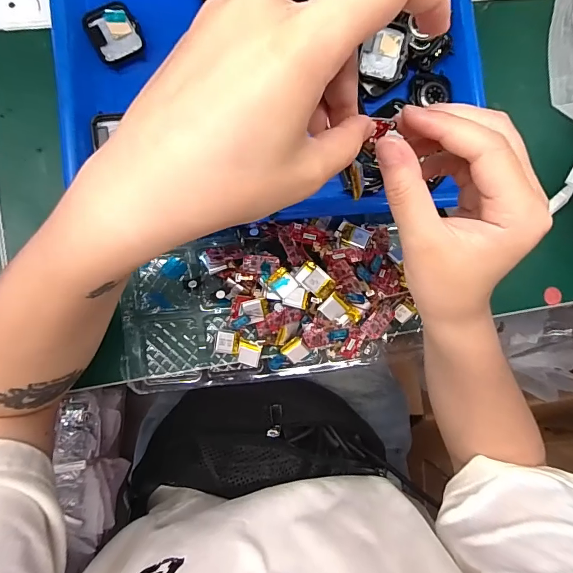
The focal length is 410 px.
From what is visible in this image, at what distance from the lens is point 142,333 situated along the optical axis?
32.5cm

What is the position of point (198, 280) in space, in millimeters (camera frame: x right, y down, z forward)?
(-71, -5, 330)

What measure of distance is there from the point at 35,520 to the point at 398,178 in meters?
0.267

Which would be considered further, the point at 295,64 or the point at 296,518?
the point at 296,518

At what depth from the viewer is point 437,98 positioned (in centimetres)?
33.8

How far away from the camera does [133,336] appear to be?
12.63 inches

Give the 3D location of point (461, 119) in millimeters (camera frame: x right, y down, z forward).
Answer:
(79, -76, 185)

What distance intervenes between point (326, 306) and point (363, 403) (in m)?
0.233

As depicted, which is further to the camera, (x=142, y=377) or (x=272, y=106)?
(x=142, y=377)

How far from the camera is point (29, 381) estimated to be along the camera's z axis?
22.5 centimetres

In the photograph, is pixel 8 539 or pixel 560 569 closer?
pixel 8 539

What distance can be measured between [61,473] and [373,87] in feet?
2.810

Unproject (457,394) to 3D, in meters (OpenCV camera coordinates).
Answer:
(0.122, 0.078, 0.291)

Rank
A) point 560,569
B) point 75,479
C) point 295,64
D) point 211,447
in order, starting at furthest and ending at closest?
point 75,479, point 211,447, point 560,569, point 295,64

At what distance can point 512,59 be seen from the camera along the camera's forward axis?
0.388 meters

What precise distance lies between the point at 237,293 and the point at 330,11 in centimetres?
22.6

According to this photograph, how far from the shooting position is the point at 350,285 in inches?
12.59

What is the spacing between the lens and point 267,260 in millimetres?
322

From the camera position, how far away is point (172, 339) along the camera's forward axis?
1.097 ft

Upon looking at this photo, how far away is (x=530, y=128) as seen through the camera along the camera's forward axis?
1.231ft

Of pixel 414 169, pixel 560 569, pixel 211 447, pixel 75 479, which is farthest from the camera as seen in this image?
pixel 75 479

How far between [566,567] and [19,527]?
0.309 metres

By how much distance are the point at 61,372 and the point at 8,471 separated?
5.7 centimetres
